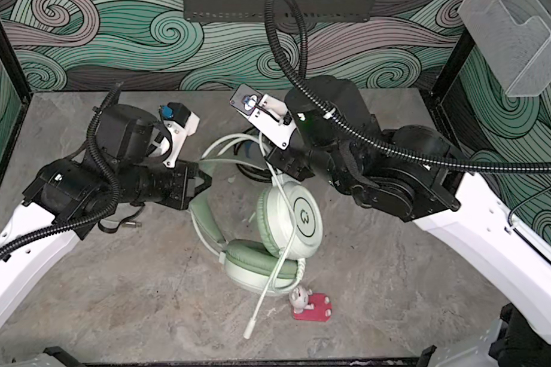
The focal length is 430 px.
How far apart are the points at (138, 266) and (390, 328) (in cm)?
51.3
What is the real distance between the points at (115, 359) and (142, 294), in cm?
12.5
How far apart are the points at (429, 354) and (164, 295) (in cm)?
47.8
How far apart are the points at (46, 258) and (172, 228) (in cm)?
53.6
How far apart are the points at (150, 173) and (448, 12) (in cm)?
92.8
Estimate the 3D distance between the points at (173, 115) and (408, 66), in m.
0.884
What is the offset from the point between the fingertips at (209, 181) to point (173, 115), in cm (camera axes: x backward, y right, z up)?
7.3, -5.2, 10.4
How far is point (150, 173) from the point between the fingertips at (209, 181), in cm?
14.1
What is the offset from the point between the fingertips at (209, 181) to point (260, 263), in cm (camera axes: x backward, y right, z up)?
15.4, 6.5, -8.4
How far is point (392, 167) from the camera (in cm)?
39.8
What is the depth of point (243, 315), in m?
0.854
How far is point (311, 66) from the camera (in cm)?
123.3
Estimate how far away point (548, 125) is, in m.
0.892
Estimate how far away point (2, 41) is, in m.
1.125
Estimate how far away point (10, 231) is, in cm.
45.0
